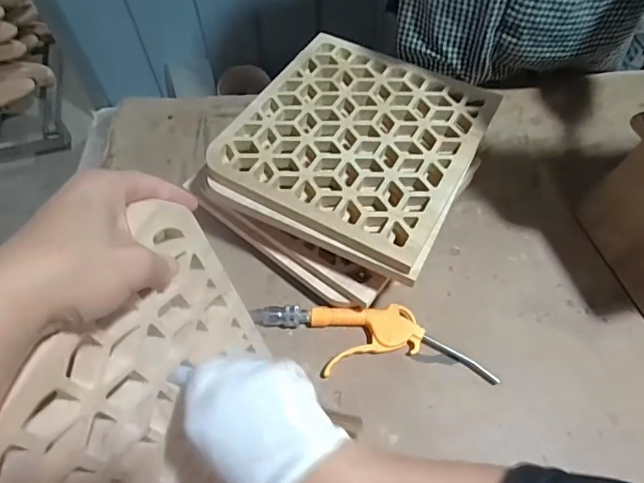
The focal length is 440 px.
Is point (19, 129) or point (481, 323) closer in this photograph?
point (481, 323)

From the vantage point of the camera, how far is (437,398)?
0.51m

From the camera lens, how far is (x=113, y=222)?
9.19 inches

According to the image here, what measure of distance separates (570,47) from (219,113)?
1.931ft

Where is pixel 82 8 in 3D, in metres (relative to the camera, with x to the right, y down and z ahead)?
(-0.933, -0.907, 1.726)

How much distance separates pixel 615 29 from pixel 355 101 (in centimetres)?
46.7

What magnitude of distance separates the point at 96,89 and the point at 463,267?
77.19 inches

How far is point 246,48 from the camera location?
1.85 m

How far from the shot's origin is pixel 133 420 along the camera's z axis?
29.4 centimetres

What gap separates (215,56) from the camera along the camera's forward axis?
185.8 centimetres

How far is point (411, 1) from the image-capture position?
2.404 ft

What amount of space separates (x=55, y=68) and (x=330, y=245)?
2261 millimetres

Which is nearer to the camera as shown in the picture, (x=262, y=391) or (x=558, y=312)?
(x=262, y=391)

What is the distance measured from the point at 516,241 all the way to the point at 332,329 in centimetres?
29.3

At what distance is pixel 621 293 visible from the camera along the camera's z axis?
59.6 cm

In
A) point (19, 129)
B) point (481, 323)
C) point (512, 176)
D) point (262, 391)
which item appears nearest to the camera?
point (262, 391)

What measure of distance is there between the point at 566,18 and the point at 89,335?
0.76m

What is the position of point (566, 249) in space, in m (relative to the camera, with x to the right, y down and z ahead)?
(0.354, 0.011, 0.643)

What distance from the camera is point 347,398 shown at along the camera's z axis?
504 mm

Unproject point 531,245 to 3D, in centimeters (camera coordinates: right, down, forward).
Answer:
(29.4, 0.6, 62.2)

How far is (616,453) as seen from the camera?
48.9 cm

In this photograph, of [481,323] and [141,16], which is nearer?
[481,323]

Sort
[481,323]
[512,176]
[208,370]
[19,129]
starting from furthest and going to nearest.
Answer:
[19,129] > [512,176] > [481,323] > [208,370]
